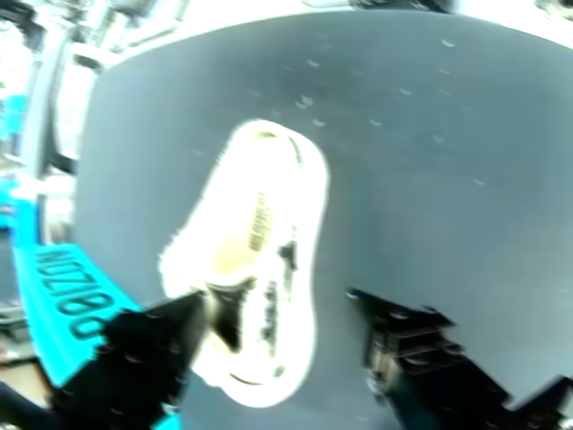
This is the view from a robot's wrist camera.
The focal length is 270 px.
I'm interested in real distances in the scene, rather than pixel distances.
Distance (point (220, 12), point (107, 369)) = 1661 mm.
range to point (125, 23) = 1572 mm.
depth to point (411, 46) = 180 mm.
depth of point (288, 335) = 193 mm.
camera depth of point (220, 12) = 1180 mm.
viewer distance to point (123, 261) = 377 mm.
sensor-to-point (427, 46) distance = 174 mm.
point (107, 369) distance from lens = 54 mm.
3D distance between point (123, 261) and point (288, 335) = 320 mm.
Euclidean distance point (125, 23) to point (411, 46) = 2505 mm.
